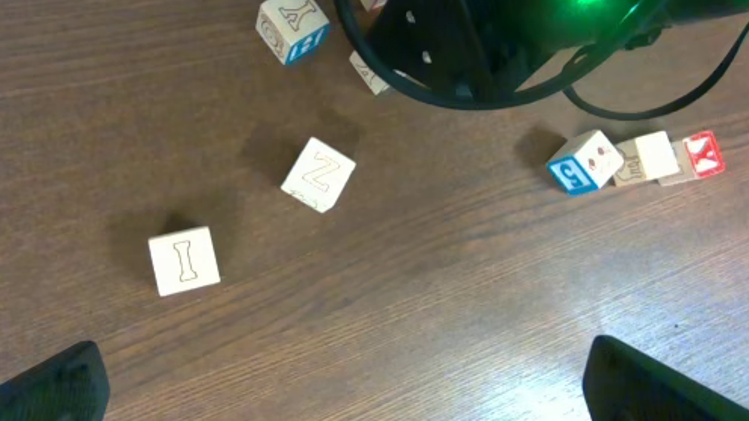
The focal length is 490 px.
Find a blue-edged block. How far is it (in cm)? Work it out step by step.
Location: (570, 174)
Endpoints: (556, 158), (586, 192)
Apparent size = sqrt((586 - 556)**2 + (192 - 158)**2) = 45 px
True size ~ 3.2 cm
Distance from the camera = focal length * true size / apparent size = 490 * 3.2 / 45 = 34.8 cm
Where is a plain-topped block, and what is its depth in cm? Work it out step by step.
Location: (181, 251)
Endpoints: (155, 267), (214, 254)
Apparent size = sqrt((214 - 155)**2 + (267 - 254)**2) = 60 px
True size ~ 2.9 cm
Distance from the camera = focal length * true size / apparent size = 490 * 2.9 / 60 = 23.7 cm
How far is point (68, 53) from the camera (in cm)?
28.2
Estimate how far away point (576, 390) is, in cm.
32.7
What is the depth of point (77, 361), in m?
0.086
